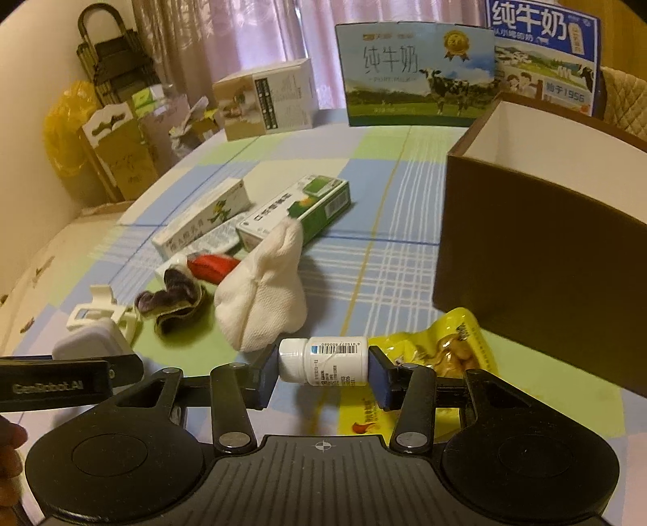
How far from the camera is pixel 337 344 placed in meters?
0.14

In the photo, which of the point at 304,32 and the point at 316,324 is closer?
the point at 316,324

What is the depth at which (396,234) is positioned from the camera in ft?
0.93

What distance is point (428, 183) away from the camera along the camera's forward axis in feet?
1.12

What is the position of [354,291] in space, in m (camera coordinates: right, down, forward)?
(0.025, 0.010, 0.242)

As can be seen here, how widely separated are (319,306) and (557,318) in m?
0.17

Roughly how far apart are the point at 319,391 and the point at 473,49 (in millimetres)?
551

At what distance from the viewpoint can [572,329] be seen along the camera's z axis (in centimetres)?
14.0

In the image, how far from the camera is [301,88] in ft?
1.56

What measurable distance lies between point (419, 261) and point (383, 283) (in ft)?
0.13

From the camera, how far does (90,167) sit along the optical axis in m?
1.07

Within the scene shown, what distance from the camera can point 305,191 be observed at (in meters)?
0.30

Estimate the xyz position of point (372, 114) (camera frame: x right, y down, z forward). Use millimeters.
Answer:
(90, -300, 487)

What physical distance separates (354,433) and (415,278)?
0.14 metres

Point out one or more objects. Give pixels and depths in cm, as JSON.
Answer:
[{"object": "white pill bottle", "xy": [324, 361], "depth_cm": 13.2}, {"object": "checked table", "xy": [388, 259], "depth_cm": 26.1}, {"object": "yellow snack packet", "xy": [441, 352], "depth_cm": 17.0}, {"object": "brown box", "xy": [538, 239], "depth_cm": 12.7}]

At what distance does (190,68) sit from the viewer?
1.33 metres

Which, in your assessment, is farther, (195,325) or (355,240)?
(355,240)

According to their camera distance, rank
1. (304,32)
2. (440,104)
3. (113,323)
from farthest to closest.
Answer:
(304,32) → (440,104) → (113,323)
